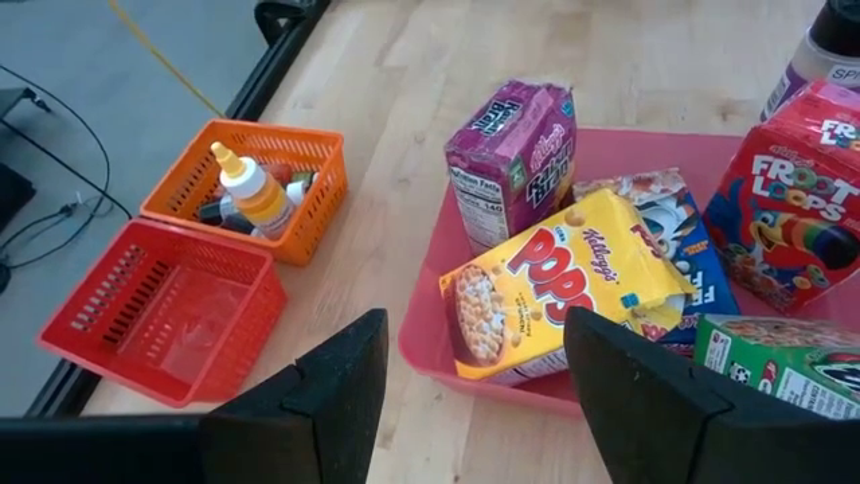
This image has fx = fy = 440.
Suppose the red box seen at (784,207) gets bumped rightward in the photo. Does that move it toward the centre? no
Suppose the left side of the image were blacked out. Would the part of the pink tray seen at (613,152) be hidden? no
